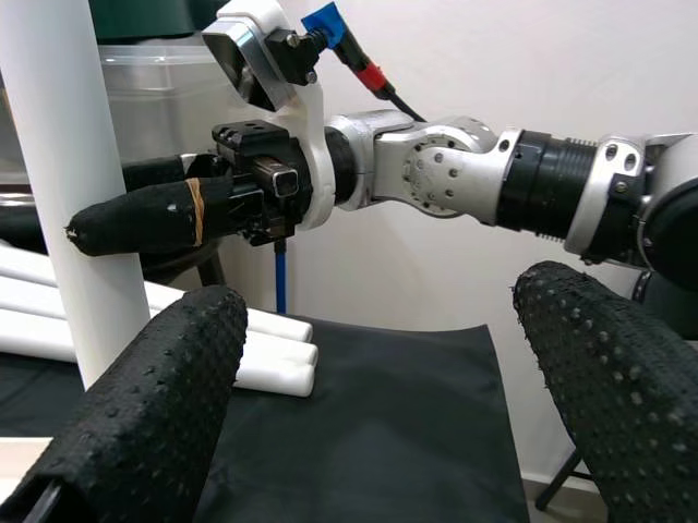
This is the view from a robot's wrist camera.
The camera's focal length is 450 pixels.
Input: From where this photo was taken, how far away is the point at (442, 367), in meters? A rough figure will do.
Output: about 0.39m
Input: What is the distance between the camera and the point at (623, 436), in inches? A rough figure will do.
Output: about 3in
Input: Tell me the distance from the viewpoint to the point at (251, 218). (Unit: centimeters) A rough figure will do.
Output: about 23cm
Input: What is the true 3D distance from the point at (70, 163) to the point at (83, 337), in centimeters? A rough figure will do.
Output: about 9cm
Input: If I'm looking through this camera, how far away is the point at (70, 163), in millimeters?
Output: about 184mm
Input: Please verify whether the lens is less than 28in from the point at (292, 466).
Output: yes
